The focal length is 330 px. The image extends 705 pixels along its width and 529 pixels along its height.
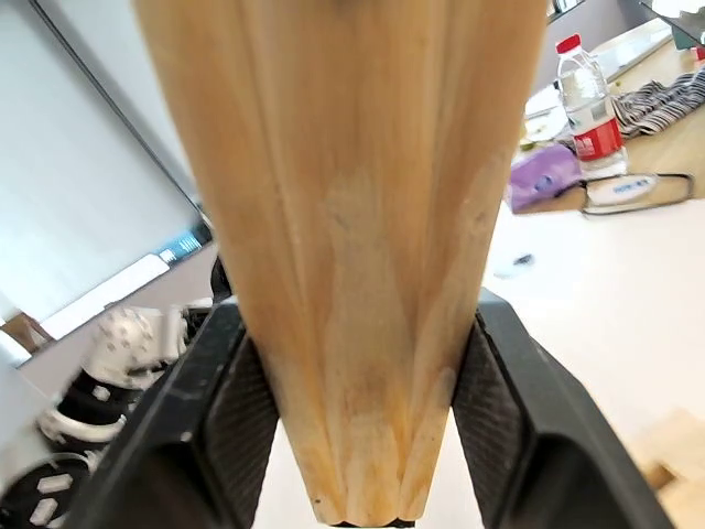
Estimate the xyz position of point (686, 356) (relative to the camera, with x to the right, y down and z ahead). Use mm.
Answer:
(232, 61, 237)

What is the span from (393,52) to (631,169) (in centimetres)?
65.2

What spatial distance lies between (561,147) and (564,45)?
147mm

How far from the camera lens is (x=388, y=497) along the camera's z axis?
0.313ft

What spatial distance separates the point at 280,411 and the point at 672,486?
206 mm

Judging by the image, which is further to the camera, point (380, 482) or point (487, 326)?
point (380, 482)

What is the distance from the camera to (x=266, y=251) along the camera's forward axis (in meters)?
0.054

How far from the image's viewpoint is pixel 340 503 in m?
0.096

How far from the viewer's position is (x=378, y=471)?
88 mm

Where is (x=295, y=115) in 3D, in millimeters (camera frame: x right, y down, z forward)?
(-9, -21, 44)

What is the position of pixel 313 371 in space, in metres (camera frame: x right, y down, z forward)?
(-0.010, 0.020, 0.066)

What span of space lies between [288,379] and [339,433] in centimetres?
2.0

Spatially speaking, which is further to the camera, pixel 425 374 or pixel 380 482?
pixel 380 482

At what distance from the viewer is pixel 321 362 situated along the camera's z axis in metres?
0.065

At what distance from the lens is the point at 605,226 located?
41.5 centimetres

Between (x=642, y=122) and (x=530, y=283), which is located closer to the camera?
(x=530, y=283)

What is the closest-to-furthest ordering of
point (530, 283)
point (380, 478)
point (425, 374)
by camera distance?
1. point (425, 374)
2. point (380, 478)
3. point (530, 283)

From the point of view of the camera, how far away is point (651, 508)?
0.040 m

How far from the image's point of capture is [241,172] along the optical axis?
0.049m

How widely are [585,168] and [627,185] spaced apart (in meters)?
0.090

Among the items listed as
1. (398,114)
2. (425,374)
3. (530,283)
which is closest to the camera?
(398,114)

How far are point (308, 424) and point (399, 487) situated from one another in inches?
1.46

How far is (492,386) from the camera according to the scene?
0.192 feet
